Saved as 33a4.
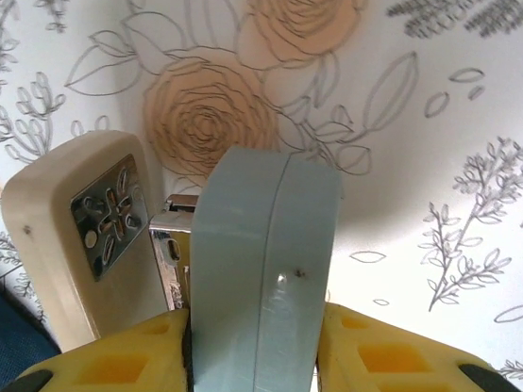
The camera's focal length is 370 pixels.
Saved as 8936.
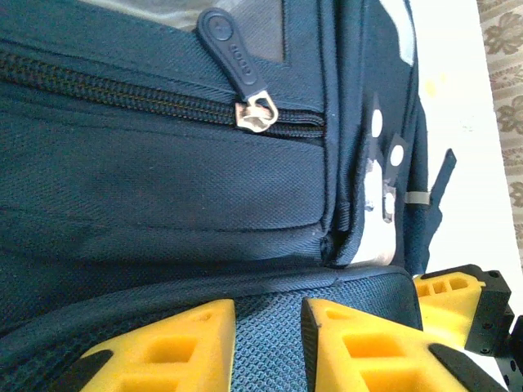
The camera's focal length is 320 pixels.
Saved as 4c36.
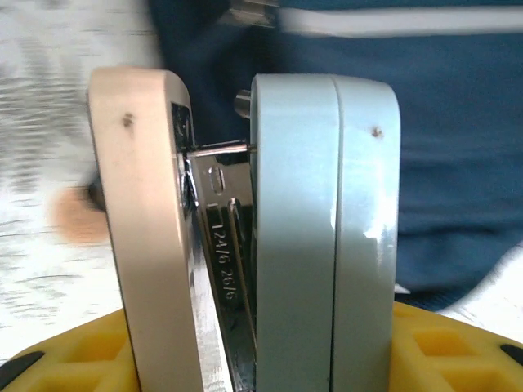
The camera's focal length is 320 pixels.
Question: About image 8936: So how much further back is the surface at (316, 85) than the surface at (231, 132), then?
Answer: 3 centimetres farther.

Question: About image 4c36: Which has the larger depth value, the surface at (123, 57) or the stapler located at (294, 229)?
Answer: Farther: the surface at (123, 57)

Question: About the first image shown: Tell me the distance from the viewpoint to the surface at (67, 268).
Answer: It's roughly 7 centimetres from the lens.

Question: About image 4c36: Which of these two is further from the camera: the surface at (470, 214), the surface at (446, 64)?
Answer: Probably the surface at (470, 214).

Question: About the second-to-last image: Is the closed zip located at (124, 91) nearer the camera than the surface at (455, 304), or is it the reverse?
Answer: The closed zip located at (124, 91), by the look of it.

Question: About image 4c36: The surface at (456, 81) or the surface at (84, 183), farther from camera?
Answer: the surface at (84, 183)

